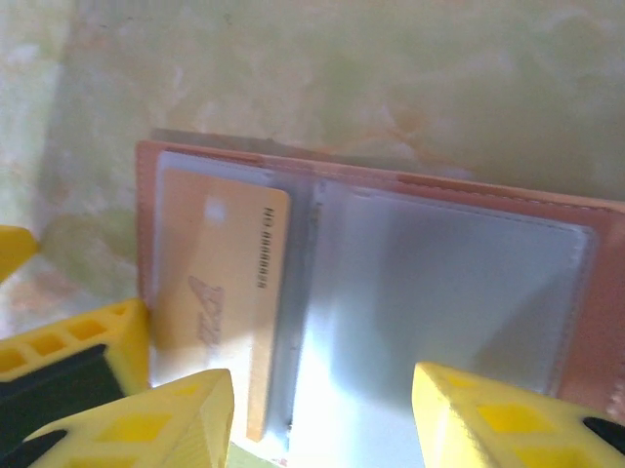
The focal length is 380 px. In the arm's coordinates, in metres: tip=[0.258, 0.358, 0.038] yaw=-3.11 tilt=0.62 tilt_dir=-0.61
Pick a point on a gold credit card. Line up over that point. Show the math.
Gold credit card: at (220, 283)
Where the gripper would land: (350, 359)
Gap right in the picture ≈ -0.044 m
Gap up in the picture ≈ 0.018 m
Picture right, in the arm's axes = (cos(yaw), sin(yaw)) = (cos(-3.11), sin(-3.11)) = (-1.000, -0.032)
Picture up, in the arm's axes = (-sin(yaw), cos(yaw)) = (0.032, -1.000)
Move = gap right · picture right + gap up · picture up = -0.044 · (-1.000, -0.032) + 0.018 · (0.032, -1.000) = (0.045, -0.017) m
Goal = tip + move = (0.258, 0.358) + (0.045, -0.017) = (0.303, 0.341) m
Distance to move = √(0.045² + (-0.017)²) = 0.048 m
Lined up to begin with (within 0.02 m)? 0.048 ≥ 0.02, so no
